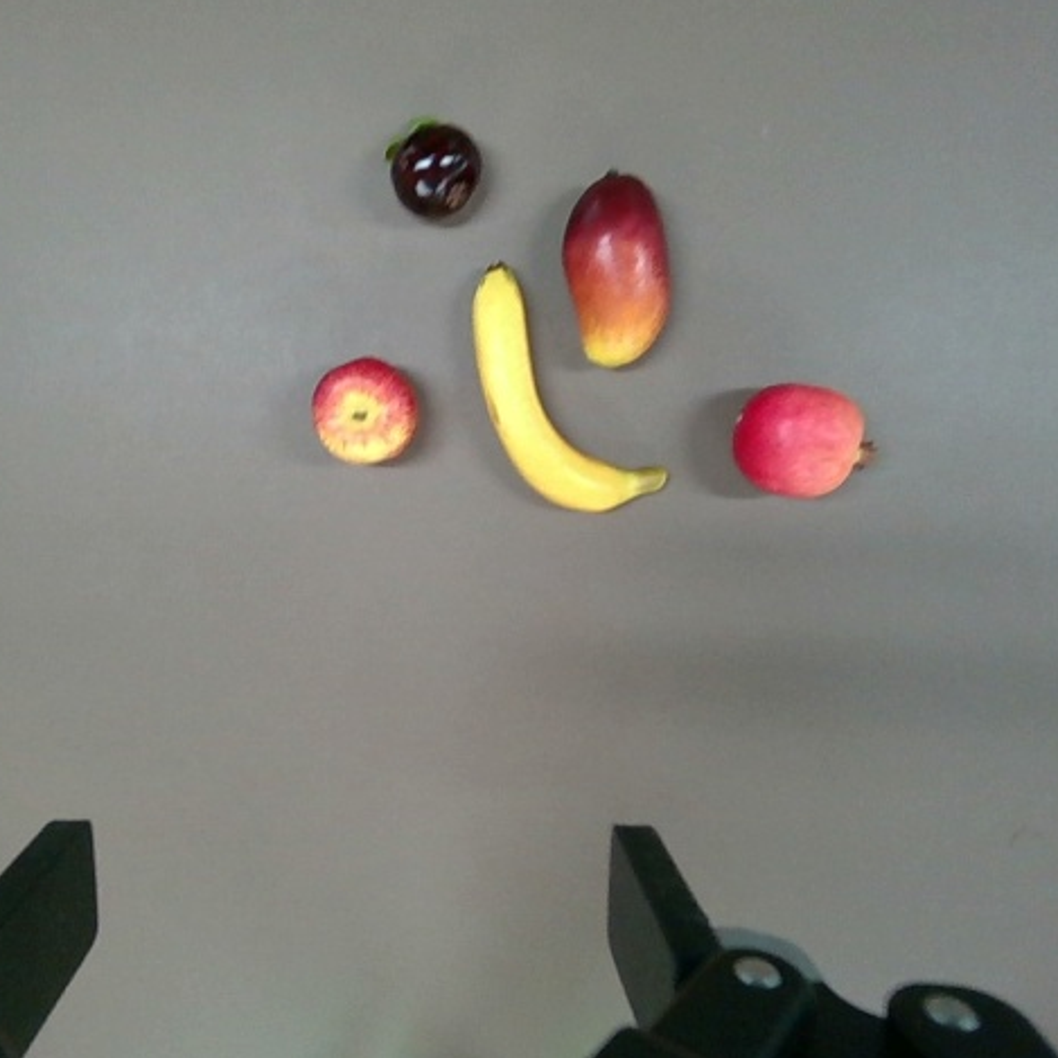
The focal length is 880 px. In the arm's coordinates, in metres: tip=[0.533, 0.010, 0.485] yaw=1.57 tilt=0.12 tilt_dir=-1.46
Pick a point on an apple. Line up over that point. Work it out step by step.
Apple: at (366, 404)
Going straight down, the gripper lands at: (472, 556)
Error right in the picture ≈ -0.066 m
Error up in the picture ≈ 0.109 m
Picture right, in the arm's axes = (cos(yaw), sin(yaw)) = (cos(1.57), sin(1.57)) = (0.001, 1.000)
Picture up, in the arm's axes = (-sin(yaw), cos(yaw)) = (-1.000, 0.001)
Move = error right × picture right + error up × picture up = -0.066 × (0.001, 1.000) + 0.109 × (-1.000, 0.001) = (-0.109, -0.066) m
Goal = tip + move = (0.533, 0.010) + (-0.109, -0.066) = (0.424, -0.056) m
Distance to move = √((-0.109)² + (-0.066)²) = 0.127 m
Lined up before moving (within 0.02 m)? 0.127 ≥ 0.02, so no
